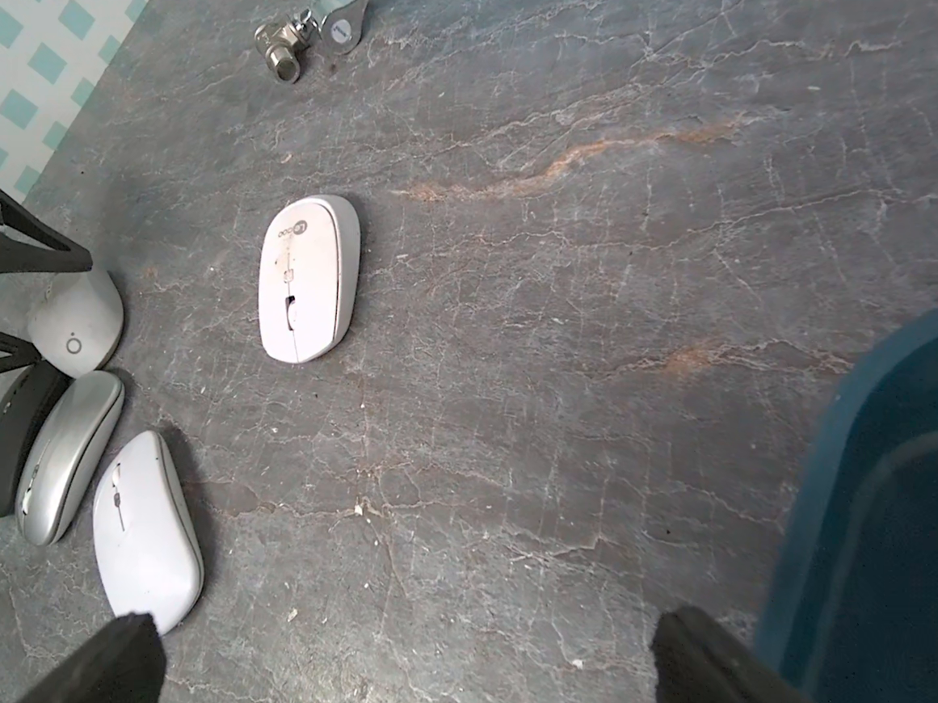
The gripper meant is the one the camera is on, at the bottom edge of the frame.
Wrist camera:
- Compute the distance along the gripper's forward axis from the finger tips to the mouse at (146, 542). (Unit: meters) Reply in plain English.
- The remaining forward travel before the fingers are even with the mouse at (146, 542) is 0.148 m.
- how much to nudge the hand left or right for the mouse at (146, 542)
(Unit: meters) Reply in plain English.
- Relative to the jaws, the side-to-side position of the mouse at (146, 542) is 0.138 m left.
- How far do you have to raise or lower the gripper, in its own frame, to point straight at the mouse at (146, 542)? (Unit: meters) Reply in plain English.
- The TCP, moving up or down in the gripper's frame to center on the mouse at (146, 542), needs to go 0.125 m down.
